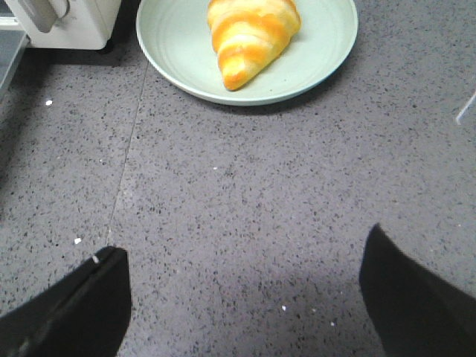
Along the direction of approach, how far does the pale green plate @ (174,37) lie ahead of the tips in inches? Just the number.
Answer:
10.7
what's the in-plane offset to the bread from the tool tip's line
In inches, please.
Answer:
0.3 to the right, 2.8 up
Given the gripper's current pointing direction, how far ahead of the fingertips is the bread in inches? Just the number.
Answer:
8.9
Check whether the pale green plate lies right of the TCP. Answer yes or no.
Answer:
No
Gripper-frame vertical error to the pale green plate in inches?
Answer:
2.6 up
